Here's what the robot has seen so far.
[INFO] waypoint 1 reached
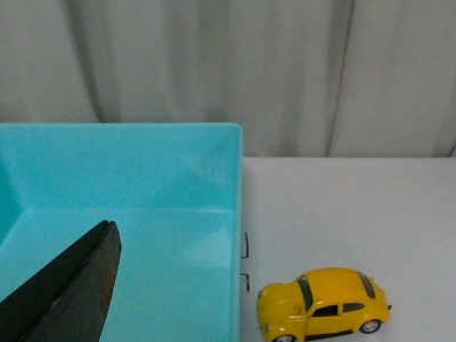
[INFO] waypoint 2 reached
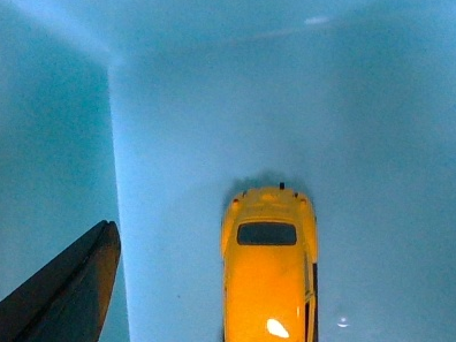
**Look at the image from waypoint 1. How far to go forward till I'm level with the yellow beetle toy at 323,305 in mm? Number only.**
153

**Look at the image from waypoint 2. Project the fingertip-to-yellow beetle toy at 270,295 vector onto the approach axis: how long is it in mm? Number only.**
54

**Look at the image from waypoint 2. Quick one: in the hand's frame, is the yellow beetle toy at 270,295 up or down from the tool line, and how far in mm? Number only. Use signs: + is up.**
-87

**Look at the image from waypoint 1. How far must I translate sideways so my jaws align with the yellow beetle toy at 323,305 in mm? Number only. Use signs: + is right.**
+42

